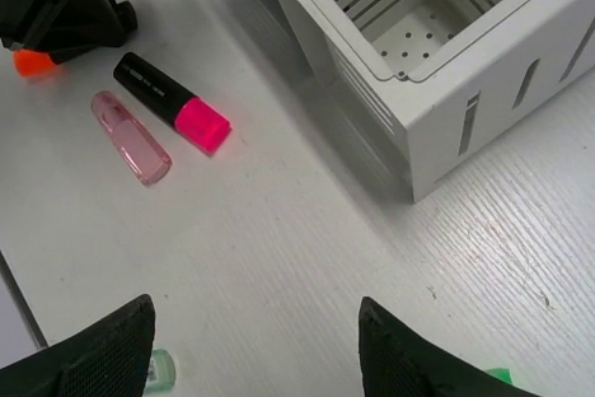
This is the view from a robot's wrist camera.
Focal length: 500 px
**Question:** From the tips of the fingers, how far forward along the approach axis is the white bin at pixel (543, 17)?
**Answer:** Approx. 9.5 cm

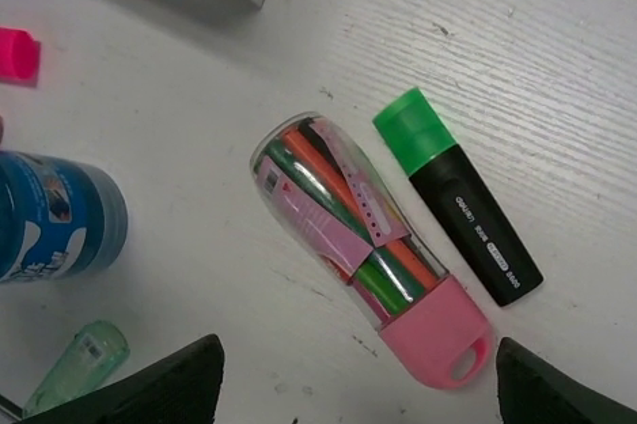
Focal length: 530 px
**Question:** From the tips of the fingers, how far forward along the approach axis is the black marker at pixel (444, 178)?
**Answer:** Approx. 10.5 cm

